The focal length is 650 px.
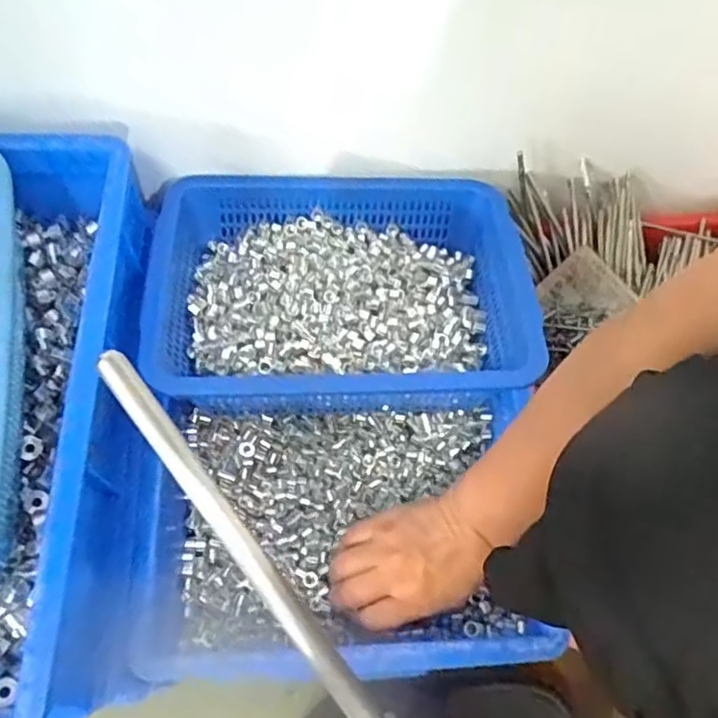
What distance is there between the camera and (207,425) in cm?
57.3

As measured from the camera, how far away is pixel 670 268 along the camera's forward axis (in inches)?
27.02

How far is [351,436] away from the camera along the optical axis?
59.3 centimetres

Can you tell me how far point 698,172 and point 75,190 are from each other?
62.0 centimetres

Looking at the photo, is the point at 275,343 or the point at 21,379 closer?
the point at 21,379

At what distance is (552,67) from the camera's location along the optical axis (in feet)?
1.831

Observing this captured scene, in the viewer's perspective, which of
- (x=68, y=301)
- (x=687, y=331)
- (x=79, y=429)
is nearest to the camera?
(x=687, y=331)

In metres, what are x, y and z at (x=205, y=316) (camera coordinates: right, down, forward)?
(-0.133, -0.037, 0.568)

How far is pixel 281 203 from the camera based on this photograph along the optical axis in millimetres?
611

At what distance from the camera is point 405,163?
65.1 centimetres

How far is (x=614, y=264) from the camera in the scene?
660 mm

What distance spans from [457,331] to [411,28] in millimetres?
249

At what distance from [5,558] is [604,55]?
1.952ft

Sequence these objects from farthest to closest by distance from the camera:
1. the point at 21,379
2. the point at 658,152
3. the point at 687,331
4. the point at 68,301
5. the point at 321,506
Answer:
the point at 658,152, the point at 321,506, the point at 68,301, the point at 21,379, the point at 687,331

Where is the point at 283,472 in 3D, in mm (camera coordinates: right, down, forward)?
(-67, 102, 583)

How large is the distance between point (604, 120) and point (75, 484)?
0.556m

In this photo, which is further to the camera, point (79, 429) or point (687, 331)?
point (79, 429)

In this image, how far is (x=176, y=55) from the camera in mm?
537

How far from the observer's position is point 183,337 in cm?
54.6

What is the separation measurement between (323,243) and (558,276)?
0.245m

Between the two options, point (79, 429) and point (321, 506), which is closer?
point (79, 429)

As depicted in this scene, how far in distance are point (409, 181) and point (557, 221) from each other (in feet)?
0.577

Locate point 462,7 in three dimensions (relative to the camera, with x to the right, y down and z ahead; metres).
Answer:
(0.076, -0.258, 0.477)
